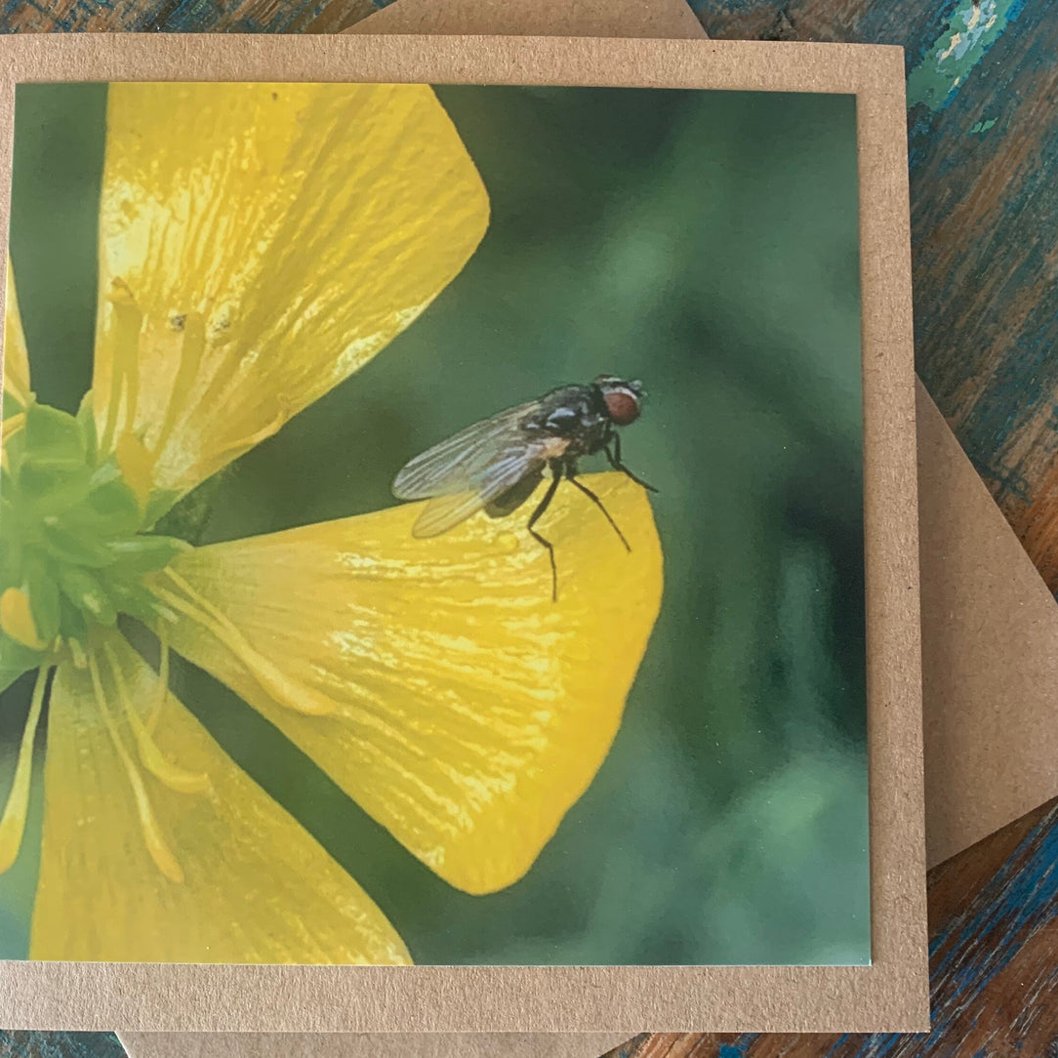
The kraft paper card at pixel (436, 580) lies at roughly 17 centimetres from the camera.
